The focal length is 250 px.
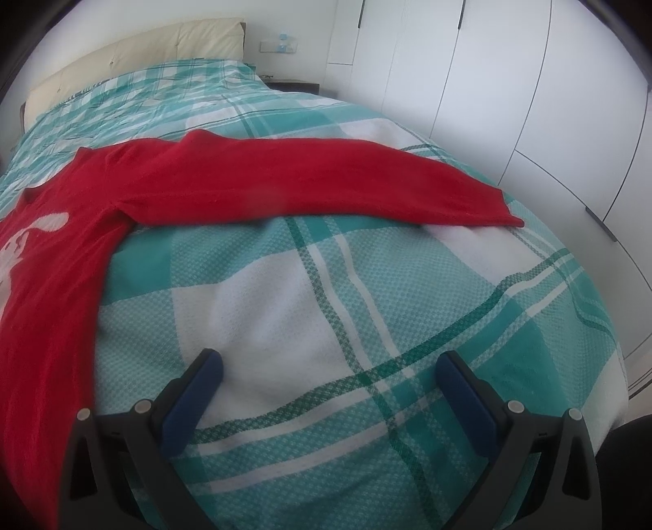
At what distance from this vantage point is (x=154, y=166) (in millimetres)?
168

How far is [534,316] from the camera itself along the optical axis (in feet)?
0.35

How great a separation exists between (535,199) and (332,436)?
87.6cm

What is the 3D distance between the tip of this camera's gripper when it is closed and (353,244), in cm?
5.8

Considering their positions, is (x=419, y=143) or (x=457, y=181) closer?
(x=457, y=181)

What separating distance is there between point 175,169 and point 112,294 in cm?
12.0

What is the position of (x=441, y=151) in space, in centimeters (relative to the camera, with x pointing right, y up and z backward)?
(12.3, 14.0, -22.4)

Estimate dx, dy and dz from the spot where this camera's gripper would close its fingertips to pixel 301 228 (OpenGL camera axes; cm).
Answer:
(-1.6, 6.6, -0.9)

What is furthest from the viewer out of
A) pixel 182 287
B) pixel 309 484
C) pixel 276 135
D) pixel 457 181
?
pixel 276 135

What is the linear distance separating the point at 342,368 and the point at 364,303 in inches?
1.29

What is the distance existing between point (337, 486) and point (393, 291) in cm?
9.0

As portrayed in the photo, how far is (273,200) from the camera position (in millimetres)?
148

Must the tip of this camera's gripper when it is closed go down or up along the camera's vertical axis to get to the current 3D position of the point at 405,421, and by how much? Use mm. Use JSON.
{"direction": "down", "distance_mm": 18}

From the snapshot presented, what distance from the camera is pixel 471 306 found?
4.59 inches

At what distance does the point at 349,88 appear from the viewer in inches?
48.46

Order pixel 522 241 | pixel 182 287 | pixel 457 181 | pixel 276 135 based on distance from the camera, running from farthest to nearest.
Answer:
pixel 276 135 → pixel 457 181 → pixel 522 241 → pixel 182 287

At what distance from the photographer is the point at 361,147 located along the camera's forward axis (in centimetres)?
19.0

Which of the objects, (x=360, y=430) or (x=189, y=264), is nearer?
(x=360, y=430)

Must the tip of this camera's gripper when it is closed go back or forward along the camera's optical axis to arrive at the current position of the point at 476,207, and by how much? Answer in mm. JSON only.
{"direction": "forward", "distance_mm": 43}

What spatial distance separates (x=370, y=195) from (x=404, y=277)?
66 millimetres

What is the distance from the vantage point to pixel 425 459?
0.239ft

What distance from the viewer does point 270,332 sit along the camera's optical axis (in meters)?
0.10

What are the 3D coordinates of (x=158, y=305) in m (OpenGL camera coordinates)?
(-0.076, -0.011, -0.094)

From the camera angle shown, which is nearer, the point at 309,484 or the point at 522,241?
the point at 309,484

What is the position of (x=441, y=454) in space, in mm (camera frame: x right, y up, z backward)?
(44, -68, -73)

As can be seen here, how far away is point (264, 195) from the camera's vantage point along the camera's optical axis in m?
0.15
